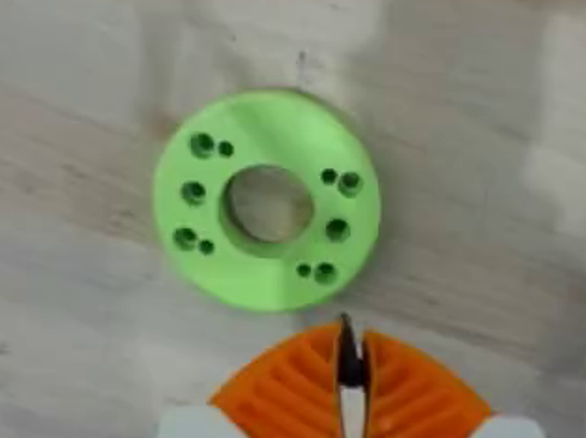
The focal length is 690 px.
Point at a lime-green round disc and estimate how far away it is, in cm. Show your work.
Position in the image: (257, 130)
Edges: (154, 201), (379, 201)
Span in pixels = 379 − 154 = 225 px
Real span ≈ 8.8 cm
Distance = focal length × real span ÷ span in pixels = 690 × 8.8 ÷ 225 = 27.0 cm
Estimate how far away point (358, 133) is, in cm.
27.6
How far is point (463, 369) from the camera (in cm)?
32.3
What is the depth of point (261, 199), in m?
0.285
